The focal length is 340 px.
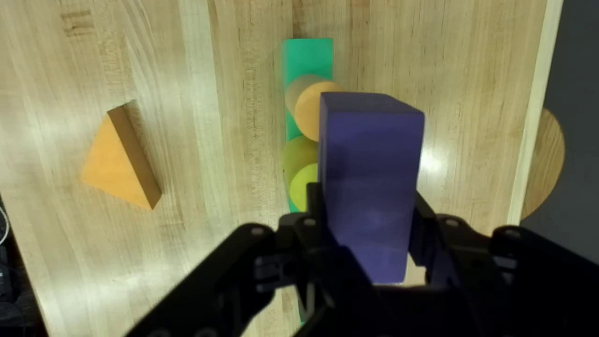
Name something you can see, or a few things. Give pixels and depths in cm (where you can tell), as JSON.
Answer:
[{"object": "purple block", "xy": [374, 155], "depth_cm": 13.9}, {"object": "orange cylinder", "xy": [315, 109]}]

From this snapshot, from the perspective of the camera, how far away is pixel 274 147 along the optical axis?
1.241ft

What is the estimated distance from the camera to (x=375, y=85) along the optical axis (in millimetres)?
368

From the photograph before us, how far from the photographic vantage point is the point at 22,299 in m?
1.380

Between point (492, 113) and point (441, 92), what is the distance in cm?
7.1

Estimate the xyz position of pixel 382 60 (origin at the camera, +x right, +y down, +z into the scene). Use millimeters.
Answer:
(86, -114, 361)

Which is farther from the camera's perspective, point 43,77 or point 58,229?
point 58,229

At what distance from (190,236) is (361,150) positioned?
316 millimetres

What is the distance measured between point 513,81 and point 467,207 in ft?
0.517

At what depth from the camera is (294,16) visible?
0.338 m

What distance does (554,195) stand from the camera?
0.972 metres

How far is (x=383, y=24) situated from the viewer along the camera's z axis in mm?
350

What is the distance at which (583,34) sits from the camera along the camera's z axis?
0.771m

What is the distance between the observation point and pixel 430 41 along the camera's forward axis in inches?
14.17

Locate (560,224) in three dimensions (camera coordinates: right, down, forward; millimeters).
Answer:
(780, 167, 1028)

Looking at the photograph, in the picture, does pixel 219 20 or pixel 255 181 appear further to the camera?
pixel 255 181

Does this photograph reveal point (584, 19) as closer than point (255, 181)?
No

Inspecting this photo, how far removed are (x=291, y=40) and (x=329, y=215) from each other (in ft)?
0.582
